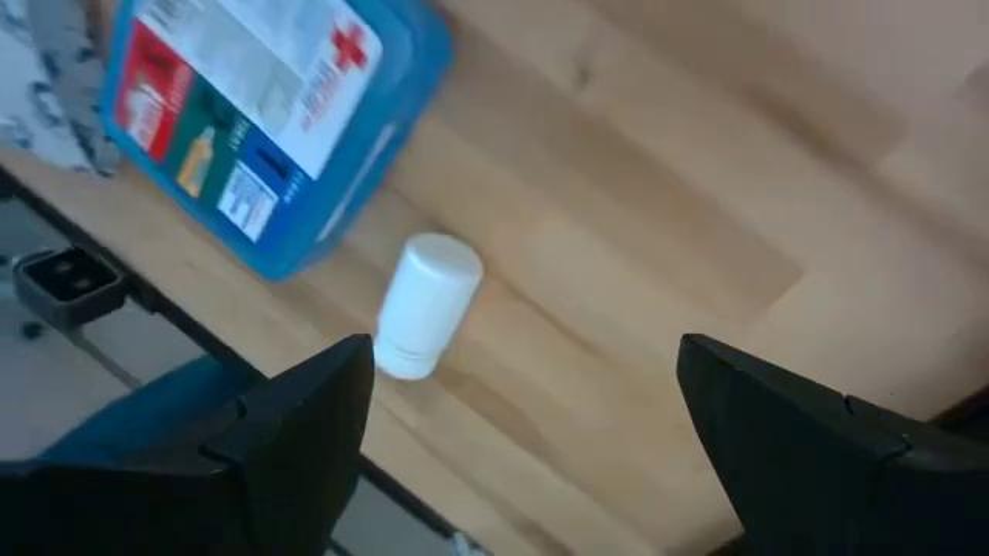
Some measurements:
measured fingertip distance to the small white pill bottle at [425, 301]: 131 millimeters
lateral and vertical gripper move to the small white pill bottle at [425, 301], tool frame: 41 millimeters to the left / 37 millimeters down
